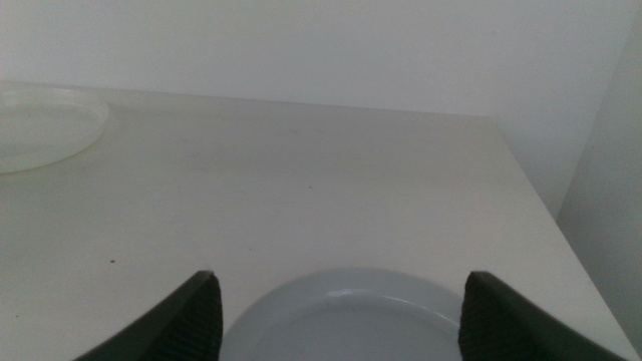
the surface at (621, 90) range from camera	57.1 centimetres
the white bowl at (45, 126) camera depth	53.8 centimetres
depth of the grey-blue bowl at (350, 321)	29.9 centimetres
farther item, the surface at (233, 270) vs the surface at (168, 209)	the surface at (168, 209)
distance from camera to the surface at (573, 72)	59.6 centimetres
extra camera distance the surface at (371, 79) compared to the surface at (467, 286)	50.7 centimetres
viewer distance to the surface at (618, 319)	53.5 centimetres
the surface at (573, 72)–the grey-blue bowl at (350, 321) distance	49.3 centimetres
